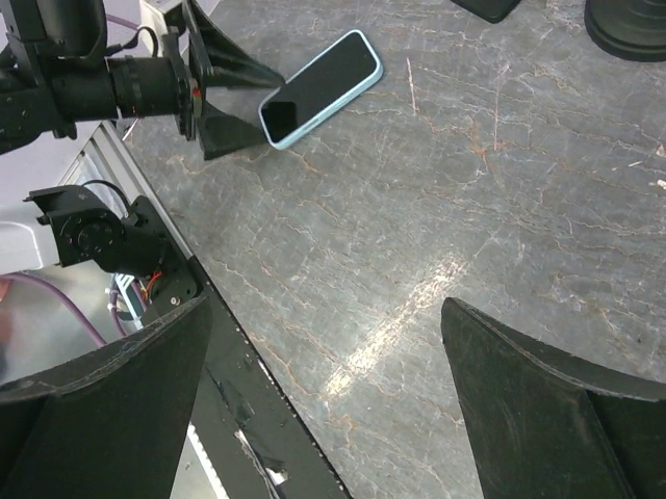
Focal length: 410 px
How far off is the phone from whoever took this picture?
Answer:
Approximately 442 millimeters.
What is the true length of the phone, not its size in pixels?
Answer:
Approximately 153 millimeters.
